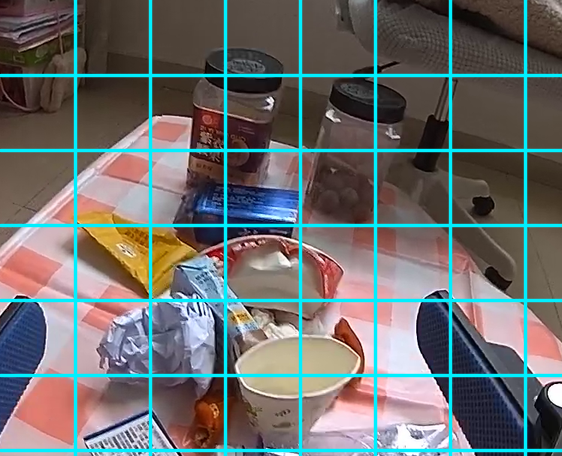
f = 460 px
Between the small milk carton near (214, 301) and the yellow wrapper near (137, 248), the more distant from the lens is the yellow wrapper.
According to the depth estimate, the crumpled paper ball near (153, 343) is 347 mm from the camera.
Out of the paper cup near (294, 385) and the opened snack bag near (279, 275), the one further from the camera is the opened snack bag.
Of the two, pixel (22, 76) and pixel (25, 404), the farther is pixel (22, 76).
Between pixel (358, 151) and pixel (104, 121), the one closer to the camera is pixel (358, 151).
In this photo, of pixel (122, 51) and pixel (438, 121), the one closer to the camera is pixel (438, 121).
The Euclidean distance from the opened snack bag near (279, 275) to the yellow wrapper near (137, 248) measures 162 mm.
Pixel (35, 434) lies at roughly 288 mm from the camera.
